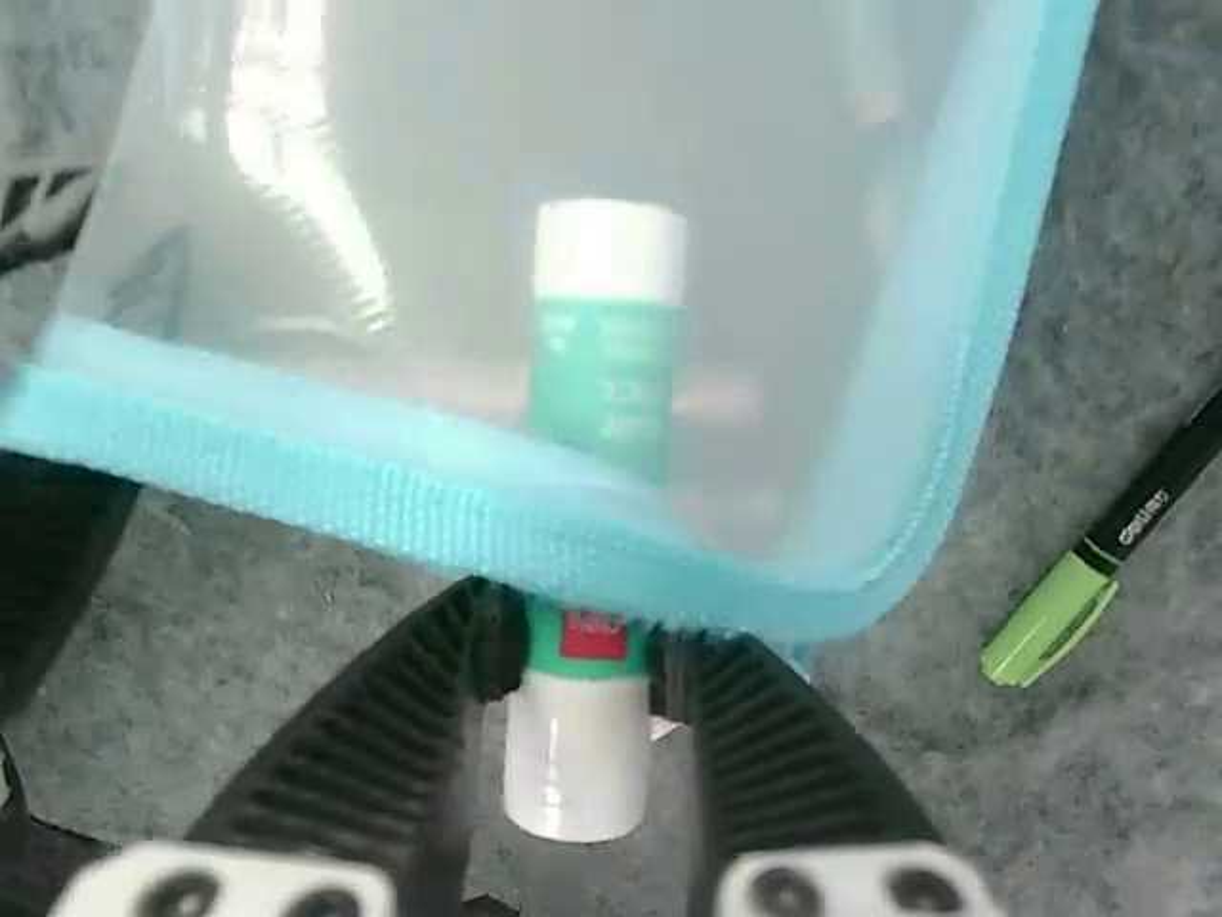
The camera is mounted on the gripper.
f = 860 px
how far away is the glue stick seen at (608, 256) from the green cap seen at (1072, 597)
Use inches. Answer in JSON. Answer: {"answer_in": 6.7}
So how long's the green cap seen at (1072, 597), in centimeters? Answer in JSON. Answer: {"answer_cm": 3.9}
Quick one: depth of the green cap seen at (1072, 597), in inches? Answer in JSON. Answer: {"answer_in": 8.9}
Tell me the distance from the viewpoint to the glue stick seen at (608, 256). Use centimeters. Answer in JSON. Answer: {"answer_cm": 12.4}
